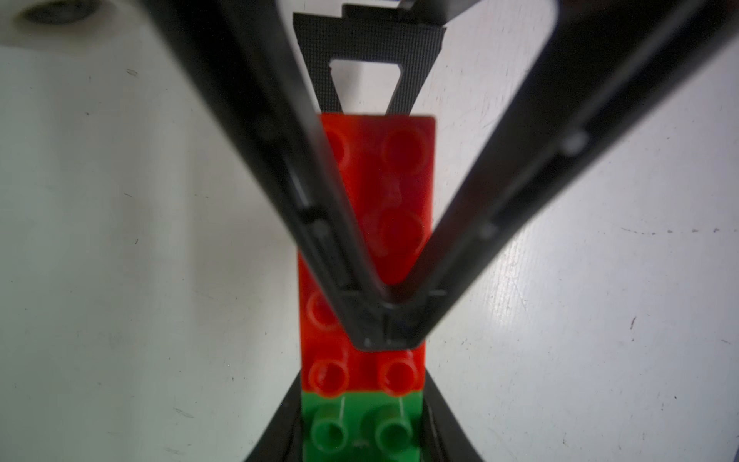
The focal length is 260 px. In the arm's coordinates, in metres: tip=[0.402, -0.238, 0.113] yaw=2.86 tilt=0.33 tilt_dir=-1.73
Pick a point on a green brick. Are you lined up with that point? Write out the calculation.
Green brick: pixel (360, 424)
Where the gripper would land: (365, 374)
Gap right in the image ≈ 0.000 m
Gap up in the image ≈ 0.006 m (measured in the arm's xy plane; from this camera angle, the point appears below the landing spot)
Image right, in the arm's axes = (cos(yaw), sin(yaw)) = (cos(2.86), sin(2.86)) = (-0.961, 0.278)
Image up, in the arm's axes = (-sin(yaw), cos(yaw)) = (-0.278, -0.961)
Move = gap right × image right + gap up × image up = 0.000 × (-0.961, 0.278) + 0.006 × (-0.278, -0.961) = (-0.002, -0.006) m
Goal = tip + move = (0.402, -0.238) + (-0.002, -0.006) = (0.400, -0.244) m
Length of the move = √((-0.002)² + (-0.006)²) = 0.006 m
Lined up (within 0.02 m)? 0.006 < 0.02, so yes
